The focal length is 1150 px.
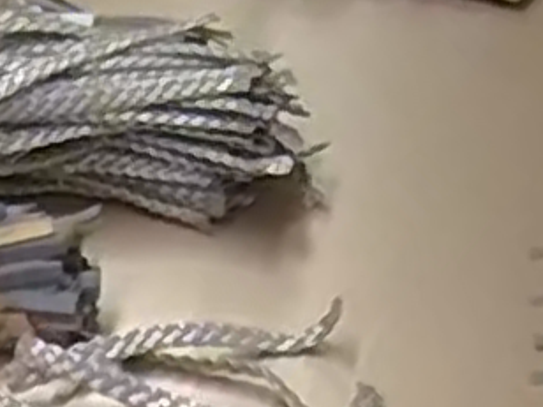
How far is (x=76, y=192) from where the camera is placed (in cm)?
63.6

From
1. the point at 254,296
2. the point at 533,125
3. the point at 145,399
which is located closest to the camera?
the point at 145,399

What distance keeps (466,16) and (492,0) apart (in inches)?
0.88

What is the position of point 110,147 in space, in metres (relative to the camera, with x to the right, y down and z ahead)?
(-0.087, -0.030, 0.620)

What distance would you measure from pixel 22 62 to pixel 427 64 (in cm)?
31.9

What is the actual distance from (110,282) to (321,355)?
0.118 meters

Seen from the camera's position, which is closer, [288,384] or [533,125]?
[288,384]

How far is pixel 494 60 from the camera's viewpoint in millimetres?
801

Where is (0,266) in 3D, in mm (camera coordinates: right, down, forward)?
(-124, 29, 532)

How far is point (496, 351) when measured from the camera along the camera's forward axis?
54.5 cm

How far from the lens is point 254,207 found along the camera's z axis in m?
0.635

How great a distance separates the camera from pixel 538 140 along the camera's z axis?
0.766 metres

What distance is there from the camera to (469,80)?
0.800 meters

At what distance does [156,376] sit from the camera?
537 mm

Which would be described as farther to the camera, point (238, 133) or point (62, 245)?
point (238, 133)

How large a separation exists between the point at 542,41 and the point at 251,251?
0.311 m

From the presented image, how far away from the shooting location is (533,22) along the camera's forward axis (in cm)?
81.3

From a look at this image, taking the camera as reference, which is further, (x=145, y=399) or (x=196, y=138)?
(x=196, y=138)

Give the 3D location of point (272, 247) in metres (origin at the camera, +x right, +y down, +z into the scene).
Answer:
(0.001, 0.024, 0.619)

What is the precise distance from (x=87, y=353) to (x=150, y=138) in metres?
0.129

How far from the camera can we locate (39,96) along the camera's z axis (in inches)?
23.65

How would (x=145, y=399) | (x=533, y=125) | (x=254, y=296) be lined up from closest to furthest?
1. (x=145, y=399)
2. (x=254, y=296)
3. (x=533, y=125)

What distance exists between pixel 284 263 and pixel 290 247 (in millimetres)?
26
